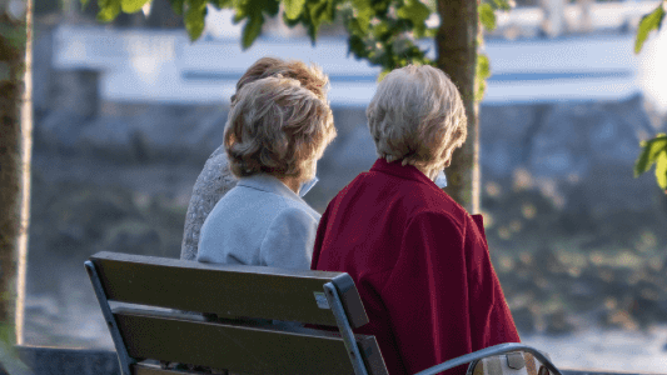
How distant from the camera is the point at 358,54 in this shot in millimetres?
19642

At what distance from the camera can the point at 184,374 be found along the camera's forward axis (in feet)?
28.6

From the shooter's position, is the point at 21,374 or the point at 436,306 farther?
the point at 436,306

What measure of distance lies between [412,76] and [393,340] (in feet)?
2.26

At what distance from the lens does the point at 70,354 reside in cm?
1950

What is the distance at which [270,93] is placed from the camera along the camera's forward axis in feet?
29.4

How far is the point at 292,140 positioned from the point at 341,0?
974cm

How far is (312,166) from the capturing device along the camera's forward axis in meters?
9.07

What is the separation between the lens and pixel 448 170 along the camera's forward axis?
17590mm

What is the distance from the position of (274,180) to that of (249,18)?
6.88 m

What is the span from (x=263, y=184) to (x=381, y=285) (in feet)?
3.21

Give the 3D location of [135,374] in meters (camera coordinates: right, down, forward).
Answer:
(-0.52, 0.50, 9.16)

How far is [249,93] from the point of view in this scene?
29.6 feet

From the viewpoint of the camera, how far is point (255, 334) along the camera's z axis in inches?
321

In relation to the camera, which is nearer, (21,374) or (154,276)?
(21,374)

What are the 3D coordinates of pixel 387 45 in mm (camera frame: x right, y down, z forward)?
(299, -788, 19119)

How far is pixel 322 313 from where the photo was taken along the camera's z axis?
7.59 metres

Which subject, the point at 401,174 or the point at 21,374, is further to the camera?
the point at 401,174

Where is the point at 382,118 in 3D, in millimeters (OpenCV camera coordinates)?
(120, -170, 8438)

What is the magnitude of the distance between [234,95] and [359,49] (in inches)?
384

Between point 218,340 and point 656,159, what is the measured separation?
30.6 feet
